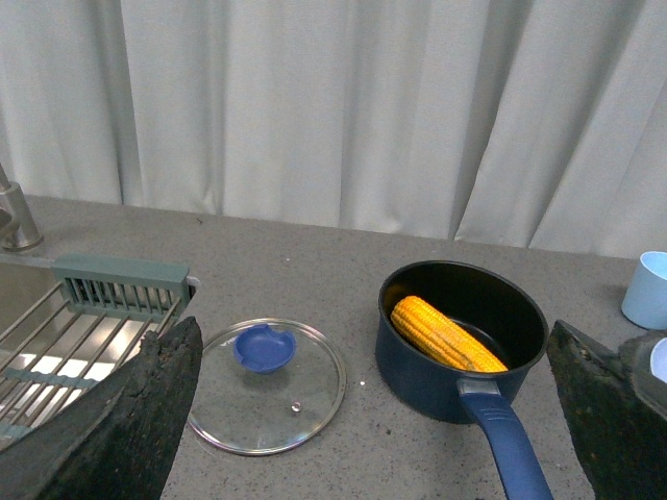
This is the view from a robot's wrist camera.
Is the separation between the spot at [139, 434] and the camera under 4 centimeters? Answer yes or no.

no

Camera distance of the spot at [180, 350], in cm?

approx. 8.5 centimeters

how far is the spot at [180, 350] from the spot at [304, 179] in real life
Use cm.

approx. 60.8 centimeters

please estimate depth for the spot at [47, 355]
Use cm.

approx. 54.4 centimeters

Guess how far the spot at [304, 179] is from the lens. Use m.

approx. 0.675 meters

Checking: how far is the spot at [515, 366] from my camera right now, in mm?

approx. 451 millimeters

